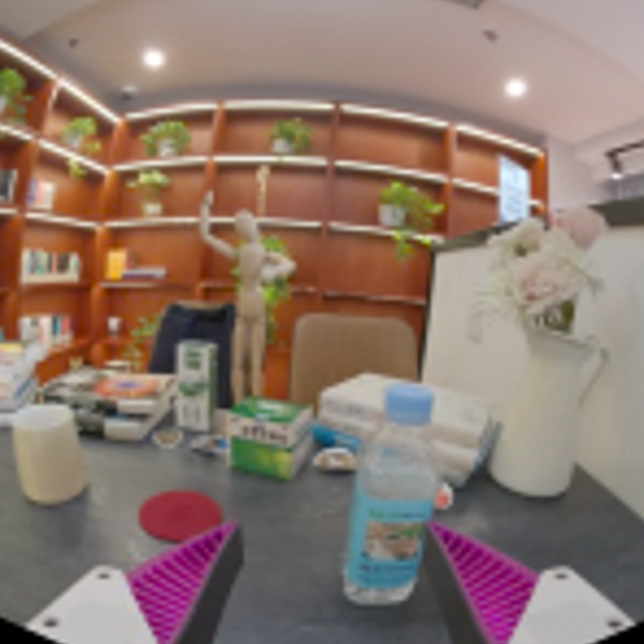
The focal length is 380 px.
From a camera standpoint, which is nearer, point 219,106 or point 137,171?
point 219,106

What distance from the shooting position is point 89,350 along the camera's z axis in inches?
96.16

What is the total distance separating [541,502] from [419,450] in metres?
0.313

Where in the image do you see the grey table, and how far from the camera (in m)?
(298,611), 0.221 m

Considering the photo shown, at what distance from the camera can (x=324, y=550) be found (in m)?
0.301

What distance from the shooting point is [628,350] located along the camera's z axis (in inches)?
15.94

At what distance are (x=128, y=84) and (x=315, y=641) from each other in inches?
120.27

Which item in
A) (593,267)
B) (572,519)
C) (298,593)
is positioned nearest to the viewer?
(298,593)

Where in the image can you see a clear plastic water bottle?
(389, 498)

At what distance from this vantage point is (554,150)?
2205 mm

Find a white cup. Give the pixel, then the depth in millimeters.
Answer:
[50, 450], 294 millimeters

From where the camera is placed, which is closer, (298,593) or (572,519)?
(298,593)

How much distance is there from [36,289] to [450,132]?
2.900 m

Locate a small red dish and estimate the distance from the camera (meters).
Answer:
[180,519], 0.318 meters

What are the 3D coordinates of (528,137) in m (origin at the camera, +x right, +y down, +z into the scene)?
(1.523, -1.465, 2.297)

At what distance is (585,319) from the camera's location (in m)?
0.516

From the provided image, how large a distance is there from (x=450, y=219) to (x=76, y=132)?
8.509 ft

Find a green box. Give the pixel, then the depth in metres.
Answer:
(267, 441), 0.425 metres

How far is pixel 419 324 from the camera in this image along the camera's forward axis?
8.560 feet

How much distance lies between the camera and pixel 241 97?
2.277 m

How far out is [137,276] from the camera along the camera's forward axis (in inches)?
97.17

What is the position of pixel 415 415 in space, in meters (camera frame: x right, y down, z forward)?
(0.056, 0.054, 0.216)
